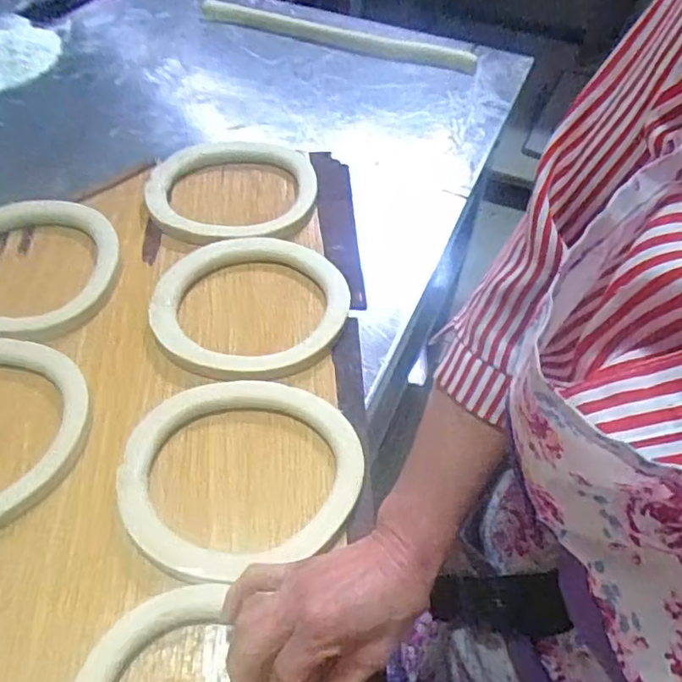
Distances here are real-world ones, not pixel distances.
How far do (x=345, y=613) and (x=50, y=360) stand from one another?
36.3 centimetres

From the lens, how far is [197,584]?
42.8 centimetres

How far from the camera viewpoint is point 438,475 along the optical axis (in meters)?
0.373

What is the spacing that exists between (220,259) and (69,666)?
392 millimetres

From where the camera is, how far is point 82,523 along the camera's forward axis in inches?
18.59

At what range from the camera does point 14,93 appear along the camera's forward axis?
2.741 feet

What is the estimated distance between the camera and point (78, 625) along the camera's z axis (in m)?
0.420

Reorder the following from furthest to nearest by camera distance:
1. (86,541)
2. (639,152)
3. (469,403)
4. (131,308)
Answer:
(131,308) > (86,541) > (469,403) > (639,152)

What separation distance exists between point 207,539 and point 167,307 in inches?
9.65

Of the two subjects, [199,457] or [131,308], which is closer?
[199,457]

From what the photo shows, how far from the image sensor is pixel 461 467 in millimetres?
370

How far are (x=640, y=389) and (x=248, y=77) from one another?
2.903ft

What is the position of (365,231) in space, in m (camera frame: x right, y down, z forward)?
(0.042, -0.185, 1.022)

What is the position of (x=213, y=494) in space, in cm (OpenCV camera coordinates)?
(-10.1, 12.2, 48.2)

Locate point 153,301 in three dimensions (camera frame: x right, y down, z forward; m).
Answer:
(-0.186, -0.039, 0.603)

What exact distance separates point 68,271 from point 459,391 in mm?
456

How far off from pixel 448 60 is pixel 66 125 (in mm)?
576

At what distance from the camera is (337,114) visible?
88.6 cm

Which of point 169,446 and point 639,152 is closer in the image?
point 639,152

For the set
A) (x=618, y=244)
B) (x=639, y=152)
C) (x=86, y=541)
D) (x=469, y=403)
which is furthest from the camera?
(x=86, y=541)

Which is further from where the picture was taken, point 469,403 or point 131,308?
point 131,308

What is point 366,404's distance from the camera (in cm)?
55.4

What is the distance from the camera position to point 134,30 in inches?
38.57
